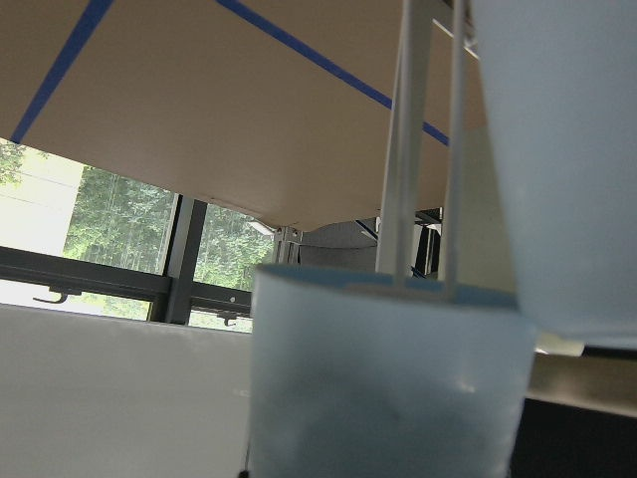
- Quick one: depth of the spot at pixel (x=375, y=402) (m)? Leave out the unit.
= 0.090
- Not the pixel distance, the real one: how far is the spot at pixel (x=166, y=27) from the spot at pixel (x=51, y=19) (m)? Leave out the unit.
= 0.073
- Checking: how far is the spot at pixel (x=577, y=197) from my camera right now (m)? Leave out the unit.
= 0.072
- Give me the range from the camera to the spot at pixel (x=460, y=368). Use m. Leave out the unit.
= 0.089
